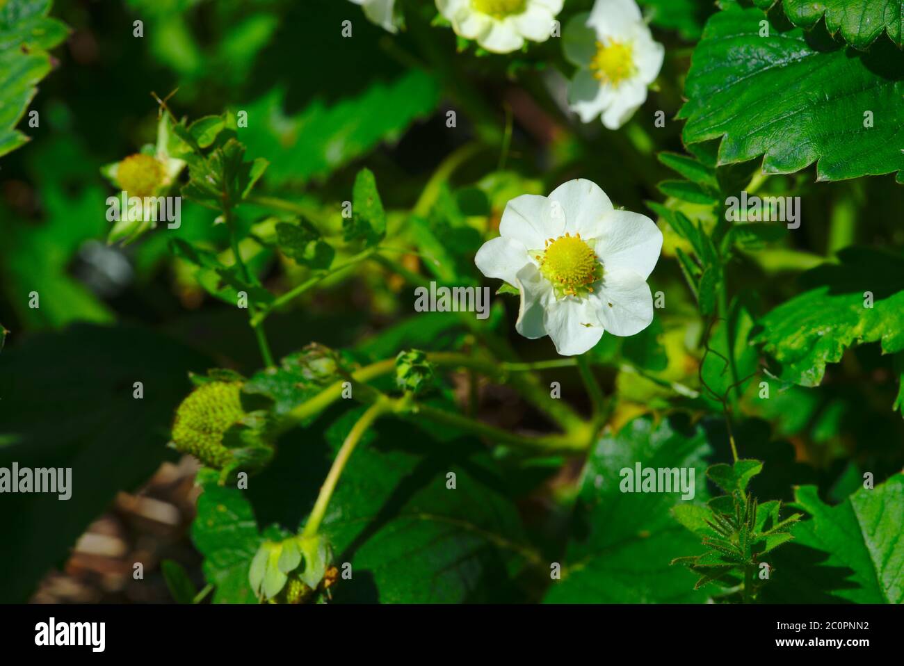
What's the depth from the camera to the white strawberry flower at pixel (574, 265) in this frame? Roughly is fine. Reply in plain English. From where the picture was taken, the white strawberry flower at pixel (574, 265) is about 18 centimeters away.
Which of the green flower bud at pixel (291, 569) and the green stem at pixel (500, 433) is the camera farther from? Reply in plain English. Checking the green flower bud at pixel (291, 569) against the green stem at pixel (500, 433), the farther from the camera turns out to be the green stem.
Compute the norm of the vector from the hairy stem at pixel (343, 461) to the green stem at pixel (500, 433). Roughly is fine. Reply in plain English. Going straight from the hairy stem at pixel (343, 461) to the green stem at pixel (500, 433) covers 3 centimeters.
